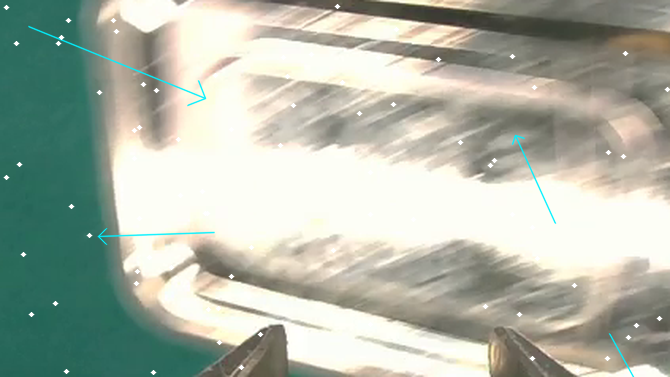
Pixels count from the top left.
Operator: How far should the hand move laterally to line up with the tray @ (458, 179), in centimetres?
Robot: 2.5 to the right
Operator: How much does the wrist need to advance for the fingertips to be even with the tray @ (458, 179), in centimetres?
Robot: 9.0
